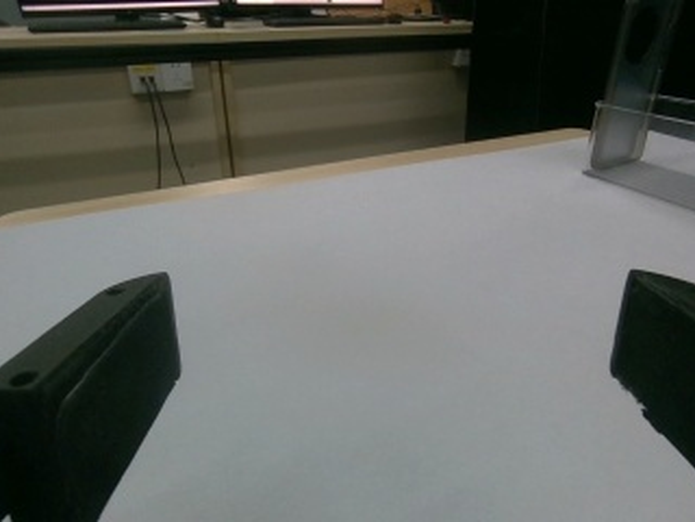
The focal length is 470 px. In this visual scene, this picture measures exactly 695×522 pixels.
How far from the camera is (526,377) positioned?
23.4cm

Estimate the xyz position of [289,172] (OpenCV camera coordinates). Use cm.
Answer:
(-6.8, -10.3, 55.3)

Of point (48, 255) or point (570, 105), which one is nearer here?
point (48, 255)

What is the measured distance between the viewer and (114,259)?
0.34 meters

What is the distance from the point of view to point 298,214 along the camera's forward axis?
1.331 feet

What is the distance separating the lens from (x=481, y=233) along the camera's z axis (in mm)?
375

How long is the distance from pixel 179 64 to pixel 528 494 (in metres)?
1.43

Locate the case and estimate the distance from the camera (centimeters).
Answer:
(639, 66), 45.0 centimeters

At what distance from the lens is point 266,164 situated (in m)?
1.63

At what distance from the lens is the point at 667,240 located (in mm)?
366

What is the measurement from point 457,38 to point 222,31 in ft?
2.35

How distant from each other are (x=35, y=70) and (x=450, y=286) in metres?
1.31

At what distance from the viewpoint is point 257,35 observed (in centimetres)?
133.8

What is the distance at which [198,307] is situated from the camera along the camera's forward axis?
286mm

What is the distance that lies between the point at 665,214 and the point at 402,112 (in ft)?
4.91

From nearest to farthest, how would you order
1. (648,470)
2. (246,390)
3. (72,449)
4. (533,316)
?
(72,449) → (648,470) → (246,390) → (533,316)

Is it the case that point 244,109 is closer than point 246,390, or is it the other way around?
point 246,390

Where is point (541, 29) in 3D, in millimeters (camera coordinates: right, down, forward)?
(583, -695, 1408)
